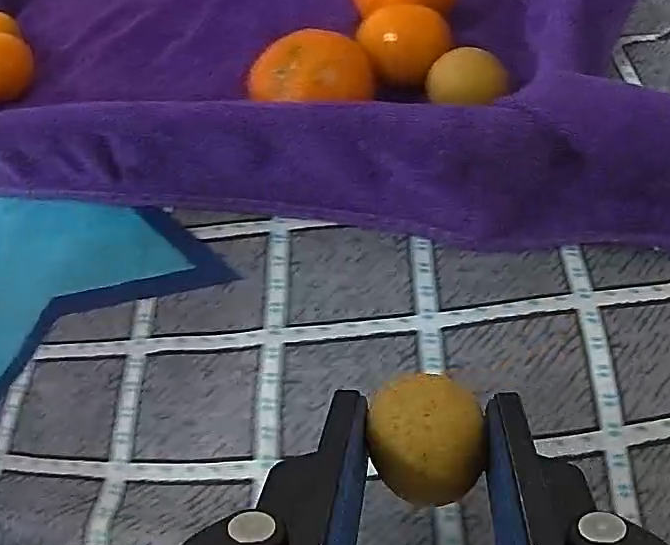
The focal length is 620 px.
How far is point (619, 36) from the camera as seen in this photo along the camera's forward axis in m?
0.22

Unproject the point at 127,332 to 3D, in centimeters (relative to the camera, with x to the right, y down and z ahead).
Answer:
(-6.3, 1.8, 18.0)

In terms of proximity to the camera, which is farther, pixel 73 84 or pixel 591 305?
pixel 73 84

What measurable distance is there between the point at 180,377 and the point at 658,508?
0.13m

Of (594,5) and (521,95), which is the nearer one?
(521,95)

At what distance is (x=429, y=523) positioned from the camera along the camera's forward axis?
0.432 feet

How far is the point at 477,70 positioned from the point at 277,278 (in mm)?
89

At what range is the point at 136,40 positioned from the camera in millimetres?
265

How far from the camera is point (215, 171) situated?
18.6 centimetres

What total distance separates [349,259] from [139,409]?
0.243 feet

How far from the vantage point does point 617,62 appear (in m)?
0.21

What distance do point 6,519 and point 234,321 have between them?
0.297 feet

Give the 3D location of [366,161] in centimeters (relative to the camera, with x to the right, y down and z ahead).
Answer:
(0.8, -3.1, 16.9)

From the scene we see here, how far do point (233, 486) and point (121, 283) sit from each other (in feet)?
0.26

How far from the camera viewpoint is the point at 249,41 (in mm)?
247

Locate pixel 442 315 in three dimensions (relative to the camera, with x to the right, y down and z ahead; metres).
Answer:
(0.029, 0.012, 0.163)

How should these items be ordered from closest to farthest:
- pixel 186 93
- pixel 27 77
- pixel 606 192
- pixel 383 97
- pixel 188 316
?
pixel 606 192 < pixel 188 316 < pixel 383 97 < pixel 186 93 < pixel 27 77

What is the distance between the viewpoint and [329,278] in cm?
17.7

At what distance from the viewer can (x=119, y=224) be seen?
0.20 m

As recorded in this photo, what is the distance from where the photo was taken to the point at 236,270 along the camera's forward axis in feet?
0.61

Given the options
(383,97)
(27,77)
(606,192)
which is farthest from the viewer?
(27,77)

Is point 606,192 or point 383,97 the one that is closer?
point 606,192

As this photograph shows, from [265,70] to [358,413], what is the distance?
0.405ft
